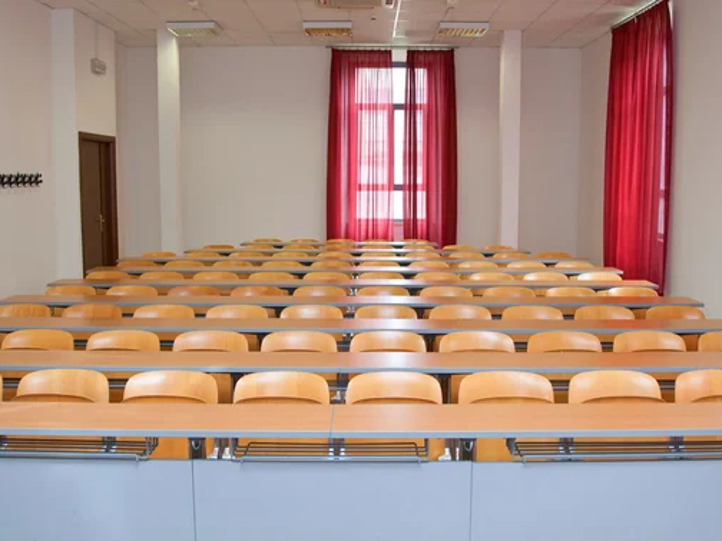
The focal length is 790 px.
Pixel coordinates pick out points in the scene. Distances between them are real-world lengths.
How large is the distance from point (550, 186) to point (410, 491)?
10347 mm

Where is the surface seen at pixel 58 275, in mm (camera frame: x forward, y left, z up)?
(9579, 3676, -61)

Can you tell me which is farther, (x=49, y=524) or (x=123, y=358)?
(x=123, y=358)

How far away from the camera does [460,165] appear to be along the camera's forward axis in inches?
487

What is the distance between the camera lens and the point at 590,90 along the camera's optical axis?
1178 cm

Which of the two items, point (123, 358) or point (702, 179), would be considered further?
point (702, 179)

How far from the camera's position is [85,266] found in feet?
33.8

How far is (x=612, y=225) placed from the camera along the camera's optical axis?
1036 centimetres

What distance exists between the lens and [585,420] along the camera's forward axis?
2.84 meters

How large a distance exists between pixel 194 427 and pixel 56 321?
278 cm

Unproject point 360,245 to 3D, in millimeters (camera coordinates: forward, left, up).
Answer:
(10587, 9, 338)

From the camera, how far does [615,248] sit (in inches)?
405

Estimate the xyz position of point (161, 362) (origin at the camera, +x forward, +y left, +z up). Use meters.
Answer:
(3.93, 1.00, -0.46)

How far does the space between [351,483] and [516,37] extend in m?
9.31

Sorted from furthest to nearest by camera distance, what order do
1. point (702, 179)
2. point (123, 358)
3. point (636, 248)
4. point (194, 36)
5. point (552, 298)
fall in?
point (194, 36)
point (636, 248)
point (702, 179)
point (552, 298)
point (123, 358)

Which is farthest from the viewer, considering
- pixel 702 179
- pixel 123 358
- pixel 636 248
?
pixel 636 248

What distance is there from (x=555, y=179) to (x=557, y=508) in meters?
10.3

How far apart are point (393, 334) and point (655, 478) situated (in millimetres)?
2085

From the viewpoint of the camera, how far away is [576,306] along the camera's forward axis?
19.2ft

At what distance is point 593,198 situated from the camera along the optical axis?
38.2 feet

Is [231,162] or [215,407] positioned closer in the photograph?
[215,407]

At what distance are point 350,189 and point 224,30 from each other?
3.02 m

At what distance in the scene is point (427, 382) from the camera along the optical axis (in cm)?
346
